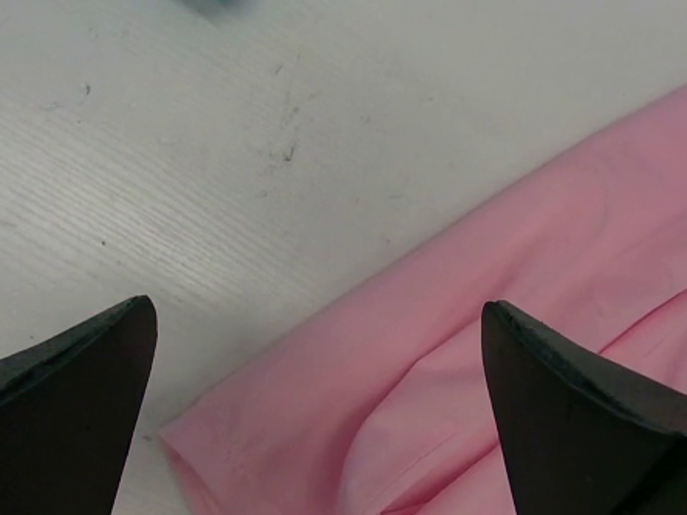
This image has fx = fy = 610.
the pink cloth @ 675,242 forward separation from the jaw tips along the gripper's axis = 160 millimetres.
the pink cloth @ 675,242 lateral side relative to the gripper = Right.
